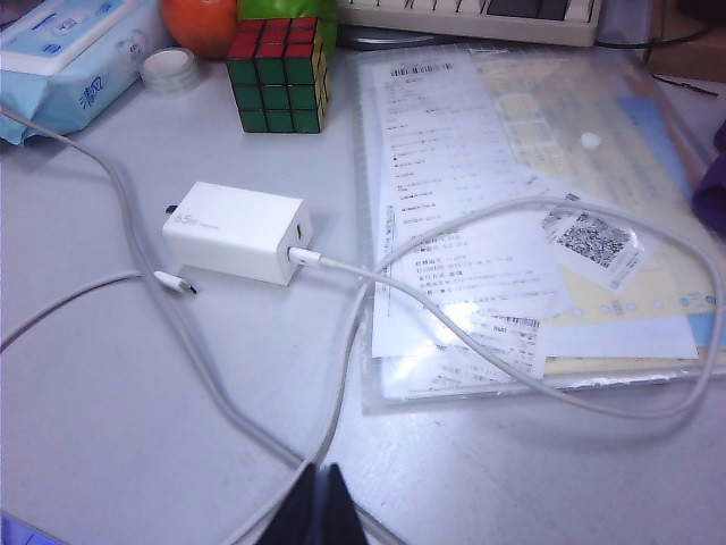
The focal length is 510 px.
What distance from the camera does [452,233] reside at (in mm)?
292

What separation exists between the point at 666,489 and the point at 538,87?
0.918 ft

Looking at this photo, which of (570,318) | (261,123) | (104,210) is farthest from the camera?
(261,123)

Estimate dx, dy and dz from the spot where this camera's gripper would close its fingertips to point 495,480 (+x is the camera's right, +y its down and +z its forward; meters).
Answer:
(0.061, 0.050, 0.118)

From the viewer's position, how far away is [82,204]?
33.7 cm

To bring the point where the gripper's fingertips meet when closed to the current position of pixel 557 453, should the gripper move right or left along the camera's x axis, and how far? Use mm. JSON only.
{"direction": "right", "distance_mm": 88}

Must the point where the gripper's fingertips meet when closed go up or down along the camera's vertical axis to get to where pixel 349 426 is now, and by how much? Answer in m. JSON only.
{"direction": "down", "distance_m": 0.033}

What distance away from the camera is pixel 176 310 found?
280 mm

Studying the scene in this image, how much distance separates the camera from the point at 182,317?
0.277 m

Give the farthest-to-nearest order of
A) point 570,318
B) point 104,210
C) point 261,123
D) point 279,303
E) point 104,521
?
1. point 261,123
2. point 104,210
3. point 279,303
4. point 570,318
5. point 104,521

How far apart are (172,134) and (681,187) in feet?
1.121

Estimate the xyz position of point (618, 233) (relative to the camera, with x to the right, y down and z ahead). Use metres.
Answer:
(0.136, -0.020, 0.283)

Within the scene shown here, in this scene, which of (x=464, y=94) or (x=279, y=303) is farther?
(x=464, y=94)

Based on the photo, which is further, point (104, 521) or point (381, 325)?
point (381, 325)

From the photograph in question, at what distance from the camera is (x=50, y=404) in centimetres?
24.8

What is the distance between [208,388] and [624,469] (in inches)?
7.39

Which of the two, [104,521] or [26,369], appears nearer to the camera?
[104,521]

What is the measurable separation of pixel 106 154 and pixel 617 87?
371 millimetres

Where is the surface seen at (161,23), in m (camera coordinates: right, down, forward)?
(-0.173, -0.206, 0.433)

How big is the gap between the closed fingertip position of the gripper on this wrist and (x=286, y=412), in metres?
0.149

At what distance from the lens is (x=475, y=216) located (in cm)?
29.6

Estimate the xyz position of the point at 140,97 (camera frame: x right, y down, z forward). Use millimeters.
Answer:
(-185, -140, 419)

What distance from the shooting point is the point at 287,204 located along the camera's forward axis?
283mm

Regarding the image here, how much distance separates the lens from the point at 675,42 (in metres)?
0.380

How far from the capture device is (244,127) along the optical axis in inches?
14.87

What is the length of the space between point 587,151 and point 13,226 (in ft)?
1.202

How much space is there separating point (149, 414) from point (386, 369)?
113 mm
